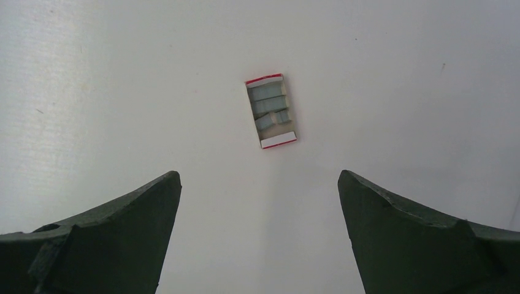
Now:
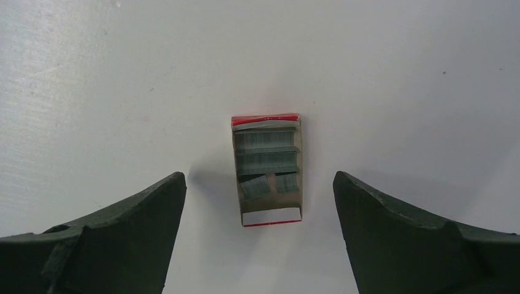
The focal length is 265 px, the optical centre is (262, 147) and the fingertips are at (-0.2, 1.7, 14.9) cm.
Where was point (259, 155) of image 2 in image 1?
[263, 100]
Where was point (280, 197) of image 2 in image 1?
[280, 126]
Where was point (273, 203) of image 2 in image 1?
[277, 130]
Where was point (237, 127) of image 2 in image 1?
[248, 86]
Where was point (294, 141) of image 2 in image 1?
[282, 90]
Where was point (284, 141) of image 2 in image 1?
[276, 90]
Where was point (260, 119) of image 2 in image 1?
[260, 78]
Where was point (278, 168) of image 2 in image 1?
[275, 107]
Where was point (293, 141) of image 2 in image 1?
[281, 90]
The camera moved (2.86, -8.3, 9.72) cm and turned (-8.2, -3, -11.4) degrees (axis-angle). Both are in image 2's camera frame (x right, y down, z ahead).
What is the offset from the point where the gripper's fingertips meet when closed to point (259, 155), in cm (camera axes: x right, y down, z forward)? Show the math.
In image 1: (263, 100)
Lens distortion: small
With the camera's turn undone = (263, 100) rotated by (8.2, 3, 11.4) degrees = (291, 62)
Disparity in y = 62 - 155 = -93 px
Pixels from centre = 62 - 147 = -85 px
Depth = (focal length · move down - pixels from centre · move ahead) / disparity = (265 · (-8.3) - (-85) · 9.72) / (-93) = (-2199.5 - (-826.2)) / (-93) = -1373.3 / (-93) = 14.8 cm
Right of the camera = (x - centre x) · depth / focal length = (259 - 262) · 14.8 / 265 = -0.2 cm
Down from the camera = (y - centre y) · depth / focal length = (155 - 147) · 14.8 / 265 = 0.4 cm
Offset = (right, down, depth) - fingertips = (-0.2, 0.4, 14.8) - (-0.2, 1.7, 14.9) = (0.0, -1.3, -0.1) cm
Between the fingers? maybe
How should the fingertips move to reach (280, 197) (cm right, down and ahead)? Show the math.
In image 1: (280, 126)
Lens distortion: small
With the camera's turn undone = (280, 126) rotated by (8.2, 3, 11.4) degrees = (302, 93)
Disparity in y = 93 - 197 = -104 px
Pixels from centre = 93 - 147 = -54 px
Depth = (focal length · move down - pixels from centre · move ahead) / disparity = (265 · (-8.3) - (-54) · 9.72) / (-104) = (-2199.5 - (-524.88)) / (-104) = -1674.62 / (-104) = 16.1 cm
Right of the camera = (x - centre x) · depth / focal length = (280 - 262) · 16.1 / 265 = 1.1 cm
Down from the camera = (y - centre y) · depth / focal length = (197 - 147) · 16.1 / 265 = 3.0 cm
Offset = (right, down, depth) - fingertips = (1.1, 3.0, 16.1) - (-0.2, 1.7, 14.9) = (1.3, 1.3, 1.2) cm
Between the fingers? no
